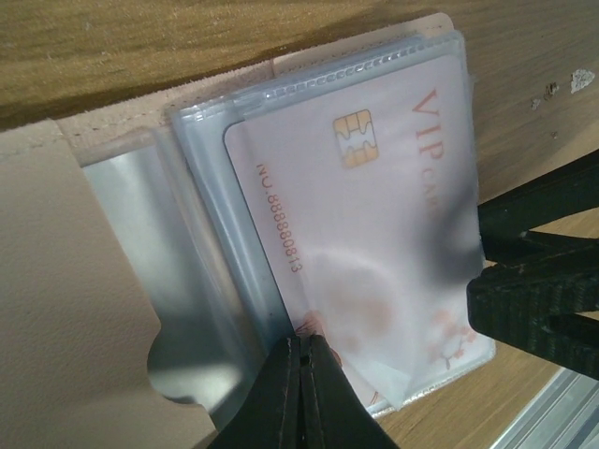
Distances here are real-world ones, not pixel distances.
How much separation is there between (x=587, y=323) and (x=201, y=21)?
104mm

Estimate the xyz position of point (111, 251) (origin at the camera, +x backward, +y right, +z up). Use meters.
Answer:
(-0.070, -0.036, -0.004)

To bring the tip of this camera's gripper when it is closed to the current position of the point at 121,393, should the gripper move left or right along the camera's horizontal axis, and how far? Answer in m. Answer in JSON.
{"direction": "left", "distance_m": 0.037}

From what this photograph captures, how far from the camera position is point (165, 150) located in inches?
2.85

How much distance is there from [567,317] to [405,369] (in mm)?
42

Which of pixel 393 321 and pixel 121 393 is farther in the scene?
pixel 393 321

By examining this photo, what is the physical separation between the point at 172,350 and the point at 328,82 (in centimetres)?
6.7

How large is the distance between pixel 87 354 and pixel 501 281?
86 mm

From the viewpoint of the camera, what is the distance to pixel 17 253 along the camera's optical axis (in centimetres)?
6.2

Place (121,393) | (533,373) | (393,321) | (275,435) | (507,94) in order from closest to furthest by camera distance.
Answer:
1. (275,435)
2. (121,393)
3. (393,321)
4. (507,94)
5. (533,373)

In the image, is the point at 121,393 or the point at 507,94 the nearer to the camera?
the point at 121,393

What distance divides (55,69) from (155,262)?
1.53 inches

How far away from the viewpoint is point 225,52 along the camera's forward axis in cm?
7.7

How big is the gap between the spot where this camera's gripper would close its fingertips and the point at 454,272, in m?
0.048

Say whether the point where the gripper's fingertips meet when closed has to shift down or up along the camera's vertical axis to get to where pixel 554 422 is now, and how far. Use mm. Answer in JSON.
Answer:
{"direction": "down", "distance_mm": 72}

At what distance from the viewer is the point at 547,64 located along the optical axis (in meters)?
0.133

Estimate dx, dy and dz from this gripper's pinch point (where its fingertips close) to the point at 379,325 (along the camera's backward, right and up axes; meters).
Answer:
(-0.001, 0.021, 0.009)

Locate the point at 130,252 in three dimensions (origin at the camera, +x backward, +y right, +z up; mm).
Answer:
(-72, -33, -5)

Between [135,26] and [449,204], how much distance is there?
82 mm

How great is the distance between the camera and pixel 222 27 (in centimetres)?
7.5

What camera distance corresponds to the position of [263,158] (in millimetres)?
76

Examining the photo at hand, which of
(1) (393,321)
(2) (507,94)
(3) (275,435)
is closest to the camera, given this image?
(3) (275,435)

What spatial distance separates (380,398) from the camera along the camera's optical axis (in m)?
0.102

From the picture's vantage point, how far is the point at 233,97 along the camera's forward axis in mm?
73

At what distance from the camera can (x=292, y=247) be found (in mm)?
83

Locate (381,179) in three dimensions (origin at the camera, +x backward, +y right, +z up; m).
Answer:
(-0.087, 0.020, 0.012)

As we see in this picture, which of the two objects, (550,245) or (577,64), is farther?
(577,64)
